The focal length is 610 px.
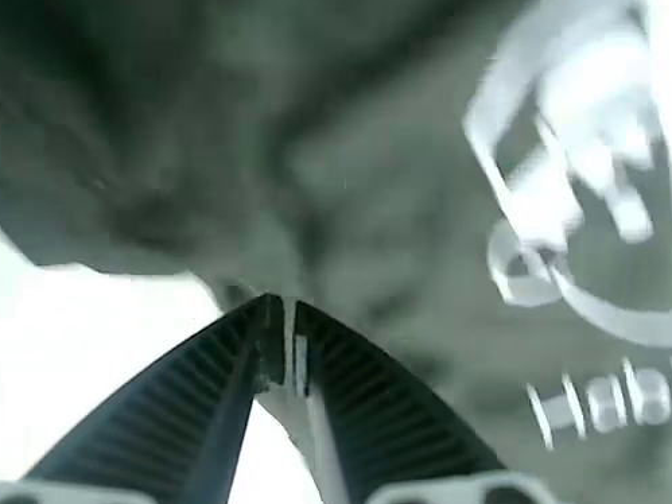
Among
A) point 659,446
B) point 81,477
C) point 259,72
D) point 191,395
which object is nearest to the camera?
point 81,477

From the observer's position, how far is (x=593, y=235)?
21.6cm

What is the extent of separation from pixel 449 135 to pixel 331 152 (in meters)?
0.038

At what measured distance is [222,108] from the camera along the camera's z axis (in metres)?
0.186

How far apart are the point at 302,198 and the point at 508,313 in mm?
88

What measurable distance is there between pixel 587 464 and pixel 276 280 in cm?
15.3

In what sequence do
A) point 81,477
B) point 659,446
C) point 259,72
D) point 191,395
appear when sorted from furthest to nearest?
1. point 659,446
2. point 259,72
3. point 191,395
4. point 81,477

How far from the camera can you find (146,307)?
210mm

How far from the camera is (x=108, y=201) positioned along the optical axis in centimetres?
18.9

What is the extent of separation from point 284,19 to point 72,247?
0.099 metres

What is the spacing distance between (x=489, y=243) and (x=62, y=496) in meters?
0.168

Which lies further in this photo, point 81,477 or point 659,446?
point 659,446

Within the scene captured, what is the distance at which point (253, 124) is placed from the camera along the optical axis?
18.9 centimetres

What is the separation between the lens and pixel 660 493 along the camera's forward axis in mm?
266

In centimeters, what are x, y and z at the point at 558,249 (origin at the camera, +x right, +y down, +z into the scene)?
(7.8, -0.1, 21.8)

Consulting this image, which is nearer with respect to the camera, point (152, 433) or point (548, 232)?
point (152, 433)

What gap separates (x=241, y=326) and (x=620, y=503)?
0.217m

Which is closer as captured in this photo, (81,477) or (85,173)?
(81,477)

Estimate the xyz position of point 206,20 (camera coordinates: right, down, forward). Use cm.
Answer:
(-3.7, -6.6, 17.2)

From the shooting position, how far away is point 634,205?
0.701 feet

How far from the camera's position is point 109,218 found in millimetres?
192

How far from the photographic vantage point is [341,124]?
19.0 centimetres

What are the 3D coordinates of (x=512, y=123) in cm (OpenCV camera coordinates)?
(5.7, -4.2, 19.8)
